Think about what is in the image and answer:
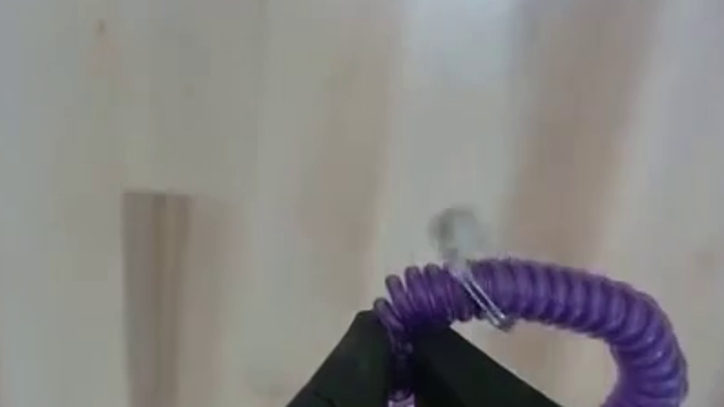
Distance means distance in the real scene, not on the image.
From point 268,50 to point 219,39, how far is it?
1.5cm

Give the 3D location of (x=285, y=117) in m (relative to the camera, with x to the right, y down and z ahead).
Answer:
(-0.025, -0.027, 0.191)

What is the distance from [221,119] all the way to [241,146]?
11mm

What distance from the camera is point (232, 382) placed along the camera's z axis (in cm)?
21.8

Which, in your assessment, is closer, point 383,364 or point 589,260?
point 383,364

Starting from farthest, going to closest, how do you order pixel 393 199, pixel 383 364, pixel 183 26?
pixel 393 199
pixel 183 26
pixel 383 364

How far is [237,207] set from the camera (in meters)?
0.199

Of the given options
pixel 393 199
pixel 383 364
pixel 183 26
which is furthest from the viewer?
pixel 393 199

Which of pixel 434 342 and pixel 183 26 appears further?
pixel 183 26

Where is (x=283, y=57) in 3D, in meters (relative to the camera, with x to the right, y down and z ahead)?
(-0.024, -0.045, 0.186)

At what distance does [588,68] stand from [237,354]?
155mm

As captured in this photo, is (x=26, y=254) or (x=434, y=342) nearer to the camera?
(x=434, y=342)

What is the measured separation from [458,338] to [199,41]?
0.131 meters

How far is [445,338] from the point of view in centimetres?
9.3

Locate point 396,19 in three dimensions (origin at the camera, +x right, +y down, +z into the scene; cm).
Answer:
(1.0, -5.6, 18.5)

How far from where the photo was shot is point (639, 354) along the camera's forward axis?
11.4 centimetres

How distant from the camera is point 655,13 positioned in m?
0.190

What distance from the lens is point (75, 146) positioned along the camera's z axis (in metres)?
0.189

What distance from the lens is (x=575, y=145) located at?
200 millimetres

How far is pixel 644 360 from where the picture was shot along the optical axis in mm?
114

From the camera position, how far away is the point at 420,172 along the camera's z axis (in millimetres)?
199

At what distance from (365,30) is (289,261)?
0.264ft

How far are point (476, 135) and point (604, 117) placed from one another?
0.139 feet
